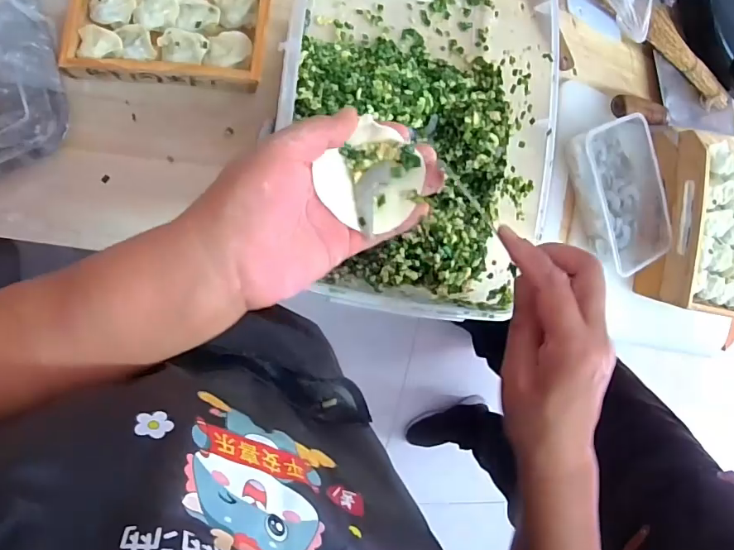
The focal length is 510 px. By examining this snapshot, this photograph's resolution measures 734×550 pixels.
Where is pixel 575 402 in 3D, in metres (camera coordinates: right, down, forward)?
(0.128, 0.072, 0.280)

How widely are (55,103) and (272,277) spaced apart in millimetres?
314

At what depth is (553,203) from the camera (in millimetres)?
544

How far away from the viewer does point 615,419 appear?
0.79 metres

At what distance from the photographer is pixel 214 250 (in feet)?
0.81

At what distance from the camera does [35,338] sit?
220 millimetres

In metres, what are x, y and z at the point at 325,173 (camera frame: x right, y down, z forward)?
(-0.024, -0.063, 0.312)

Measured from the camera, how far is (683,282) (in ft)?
1.69

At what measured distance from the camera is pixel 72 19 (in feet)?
1.14

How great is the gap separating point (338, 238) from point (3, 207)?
1.111 ft

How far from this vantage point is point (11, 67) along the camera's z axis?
14.07 inches

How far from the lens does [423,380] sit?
1405mm

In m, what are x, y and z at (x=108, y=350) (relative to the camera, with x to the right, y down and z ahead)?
(-0.131, 0.039, 0.234)

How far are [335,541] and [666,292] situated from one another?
19.97 inches

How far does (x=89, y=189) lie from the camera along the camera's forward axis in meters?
0.42
